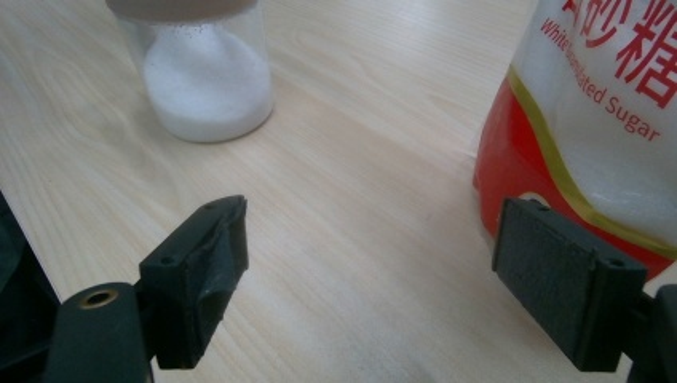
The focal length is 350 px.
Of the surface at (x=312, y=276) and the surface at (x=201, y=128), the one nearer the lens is the surface at (x=312, y=276).
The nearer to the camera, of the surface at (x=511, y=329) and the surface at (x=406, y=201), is the surface at (x=511, y=329).
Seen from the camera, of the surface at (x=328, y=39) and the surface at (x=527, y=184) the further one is the surface at (x=328, y=39).
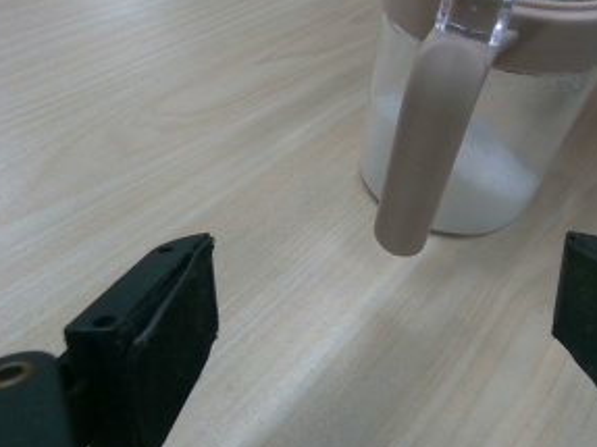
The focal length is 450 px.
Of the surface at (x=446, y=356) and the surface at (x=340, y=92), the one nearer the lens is the surface at (x=446, y=356).
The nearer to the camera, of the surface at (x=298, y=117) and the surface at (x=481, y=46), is the surface at (x=481, y=46).
